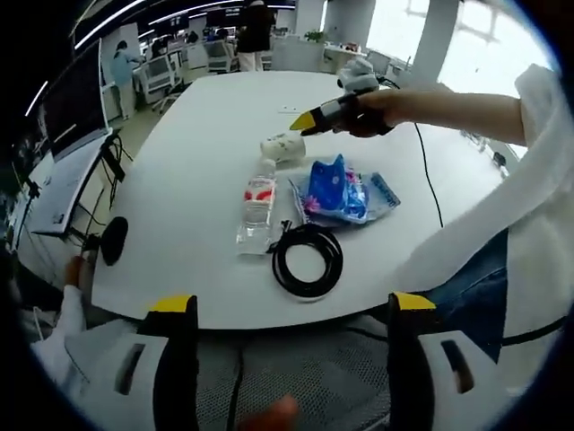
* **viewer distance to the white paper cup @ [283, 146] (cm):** 36.5
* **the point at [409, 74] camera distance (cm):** 110.4
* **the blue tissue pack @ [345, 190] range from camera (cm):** 31.6
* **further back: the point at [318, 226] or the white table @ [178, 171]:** white table @ [178, 171]
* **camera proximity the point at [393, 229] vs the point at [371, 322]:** point at [371, 322]
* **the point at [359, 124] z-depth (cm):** 30.6
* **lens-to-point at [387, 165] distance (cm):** 44.6
